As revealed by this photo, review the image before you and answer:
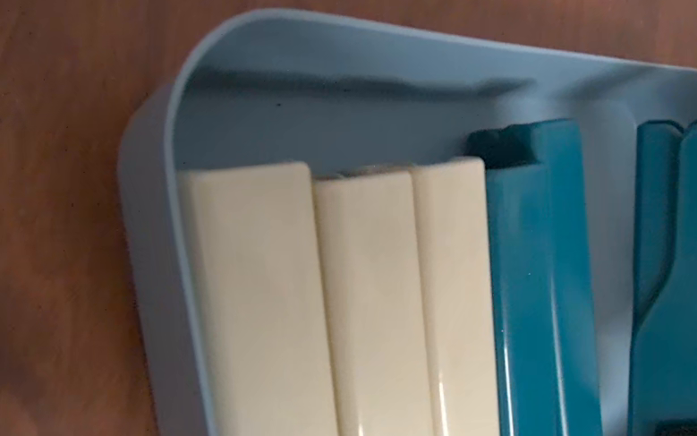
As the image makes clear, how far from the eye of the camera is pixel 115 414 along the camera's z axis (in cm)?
14.3

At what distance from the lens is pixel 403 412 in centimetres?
14.7

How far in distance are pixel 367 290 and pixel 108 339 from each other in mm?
55

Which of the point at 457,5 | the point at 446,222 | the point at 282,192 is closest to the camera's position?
the point at 282,192

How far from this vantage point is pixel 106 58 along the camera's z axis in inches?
5.66

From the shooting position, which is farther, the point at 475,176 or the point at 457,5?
the point at 457,5

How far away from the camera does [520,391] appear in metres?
0.176

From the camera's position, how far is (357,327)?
137 mm

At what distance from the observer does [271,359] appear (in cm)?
12.5

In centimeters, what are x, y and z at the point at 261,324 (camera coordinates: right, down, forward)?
(-1.6, 2.0, 12.4)

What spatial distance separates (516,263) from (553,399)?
1.91 inches

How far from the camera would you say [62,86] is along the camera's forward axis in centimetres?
13.8

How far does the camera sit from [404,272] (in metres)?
0.146

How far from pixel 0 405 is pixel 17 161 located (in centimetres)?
4.4

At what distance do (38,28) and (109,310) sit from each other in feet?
0.179

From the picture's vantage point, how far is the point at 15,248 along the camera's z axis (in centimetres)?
13.3

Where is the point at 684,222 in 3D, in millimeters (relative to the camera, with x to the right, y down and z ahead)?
(140, 2, 227)

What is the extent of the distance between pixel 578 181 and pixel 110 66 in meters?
0.136

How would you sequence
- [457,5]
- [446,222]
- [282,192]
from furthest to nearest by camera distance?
[457,5] > [446,222] > [282,192]

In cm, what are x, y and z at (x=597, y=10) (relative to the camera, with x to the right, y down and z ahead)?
(11.8, -9.2, 27.1)

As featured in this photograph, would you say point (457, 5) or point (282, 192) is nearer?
point (282, 192)

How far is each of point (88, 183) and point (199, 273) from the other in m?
0.039
